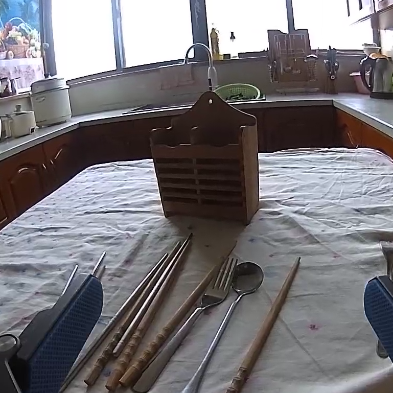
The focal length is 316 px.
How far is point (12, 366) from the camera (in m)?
0.053
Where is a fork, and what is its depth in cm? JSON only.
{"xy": [215, 294], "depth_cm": 30.5}
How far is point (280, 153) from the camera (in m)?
0.763
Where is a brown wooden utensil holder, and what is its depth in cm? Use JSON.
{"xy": [207, 167], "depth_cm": 44.0}
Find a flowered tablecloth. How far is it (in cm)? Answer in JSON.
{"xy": [327, 218], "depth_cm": 43.6}
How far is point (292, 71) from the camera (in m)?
1.824
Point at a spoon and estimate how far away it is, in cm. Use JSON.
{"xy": [249, 277], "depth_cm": 31.2}
